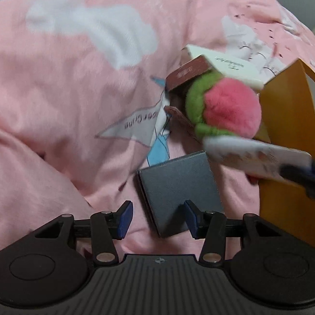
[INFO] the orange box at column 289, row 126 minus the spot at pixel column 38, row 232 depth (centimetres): 13.4
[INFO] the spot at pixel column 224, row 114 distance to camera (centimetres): 16.7
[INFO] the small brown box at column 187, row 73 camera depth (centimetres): 18.2
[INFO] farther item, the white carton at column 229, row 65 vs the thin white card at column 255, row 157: white carton
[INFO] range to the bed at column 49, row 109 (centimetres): 9.4
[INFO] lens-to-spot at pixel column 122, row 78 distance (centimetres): 12.8
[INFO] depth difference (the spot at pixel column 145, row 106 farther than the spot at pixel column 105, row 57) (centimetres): 4.2
